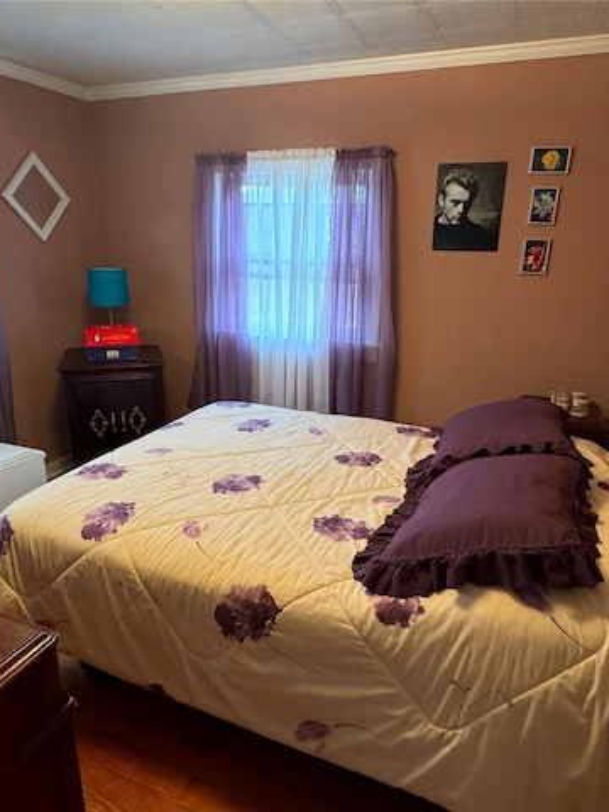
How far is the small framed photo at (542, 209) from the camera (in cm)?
268.6
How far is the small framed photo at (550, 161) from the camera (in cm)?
262.2
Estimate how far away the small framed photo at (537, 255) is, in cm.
276.0
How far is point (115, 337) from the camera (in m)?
3.350
